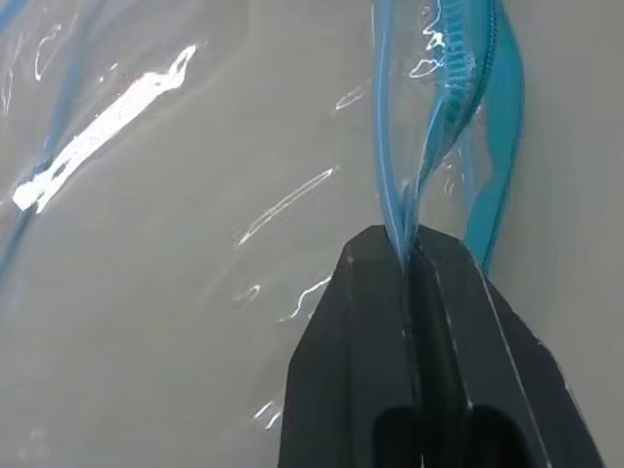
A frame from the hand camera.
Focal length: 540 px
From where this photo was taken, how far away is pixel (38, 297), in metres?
0.194 metres
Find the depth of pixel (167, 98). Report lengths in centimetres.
20.7 centimetres
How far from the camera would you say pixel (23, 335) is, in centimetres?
18.7 centimetres
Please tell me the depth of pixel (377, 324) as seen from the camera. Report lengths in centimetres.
6.5 centimetres
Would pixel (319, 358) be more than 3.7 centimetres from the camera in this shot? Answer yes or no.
Yes
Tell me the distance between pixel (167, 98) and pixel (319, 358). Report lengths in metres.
0.168 metres
